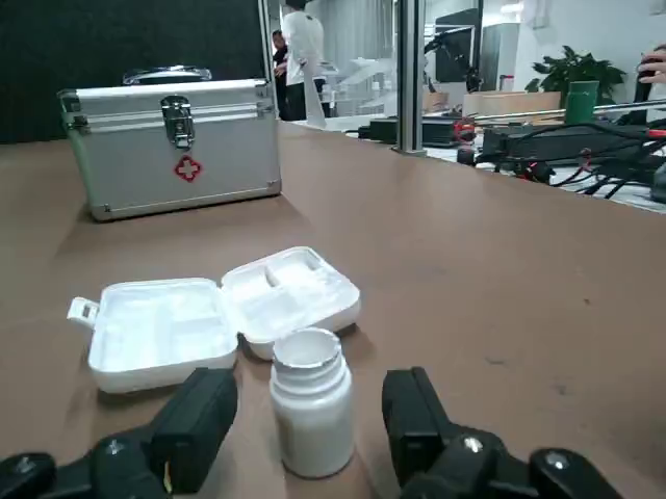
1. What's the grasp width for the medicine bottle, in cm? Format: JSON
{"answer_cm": 3.0}
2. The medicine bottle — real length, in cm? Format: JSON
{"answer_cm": 6.0}
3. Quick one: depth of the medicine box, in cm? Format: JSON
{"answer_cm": 25.9}
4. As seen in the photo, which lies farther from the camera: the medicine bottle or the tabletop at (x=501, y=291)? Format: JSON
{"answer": "tabletop"}
